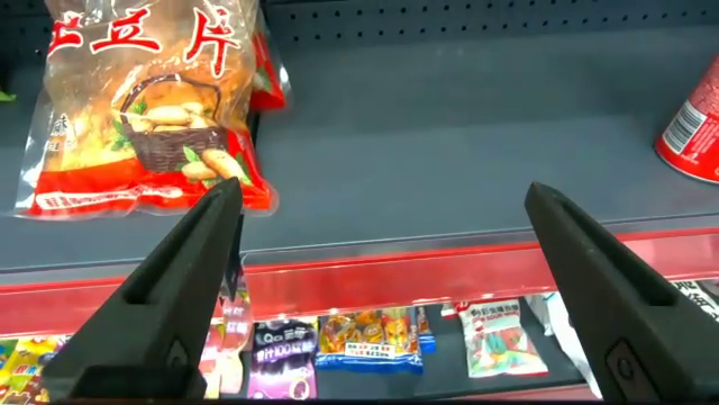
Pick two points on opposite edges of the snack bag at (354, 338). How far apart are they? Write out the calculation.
True span ≈ 14.6 cm
Edge pixels: (320, 338), (417, 340)
Span in pixels = √((417 - 320)² + (340 - 338)²) = 97 px
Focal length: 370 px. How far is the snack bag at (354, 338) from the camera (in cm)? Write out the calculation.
Depth = focal length · true span / span in pixels = 370 · 14.6 / 97 = 55.7 cm
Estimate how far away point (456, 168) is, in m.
0.28
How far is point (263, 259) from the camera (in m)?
0.23
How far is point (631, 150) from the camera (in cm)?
29.5
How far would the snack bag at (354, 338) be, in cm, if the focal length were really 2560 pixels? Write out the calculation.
Depth = focal length · true span / span in pixels = 2560 · 14.6 / 97 = 385.3 cm
